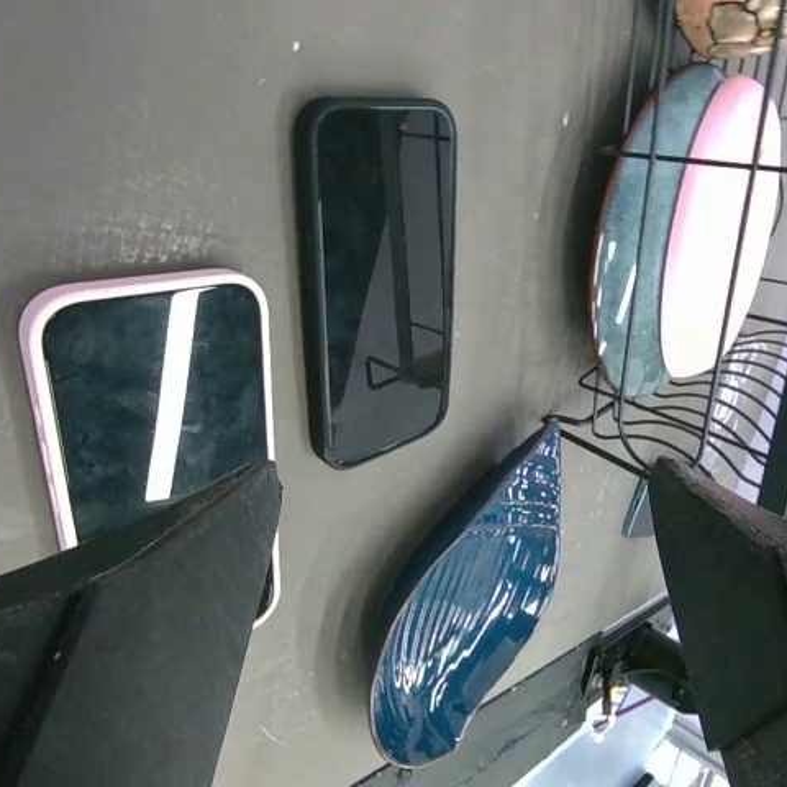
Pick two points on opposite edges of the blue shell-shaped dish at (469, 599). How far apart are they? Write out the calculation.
Real span ≈ 18.1 cm
Edges: (374, 741), (560, 467)
Span in the image = √((560 − 374)² + (741 − 467)²) = 331 px
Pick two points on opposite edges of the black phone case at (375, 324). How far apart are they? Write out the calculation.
Real span ≈ 15.0 cm
Edges: (375, 99), (375, 458)
Span in the image = 458 − 99 = 359 px
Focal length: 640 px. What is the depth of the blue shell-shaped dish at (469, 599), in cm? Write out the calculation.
Distance from the camera = focal length × real span ÷ span in the image = 640 × 18.1 ÷ 331 = 35.0 cm
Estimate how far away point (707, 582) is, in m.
0.113
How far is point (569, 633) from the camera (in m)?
0.568
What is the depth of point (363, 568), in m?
0.328
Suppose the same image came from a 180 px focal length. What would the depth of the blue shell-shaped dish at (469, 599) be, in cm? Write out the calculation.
Distance from the camera = focal length × real span ÷ span in the image = 180 × 18.1 ÷ 331 = 9.8 cm
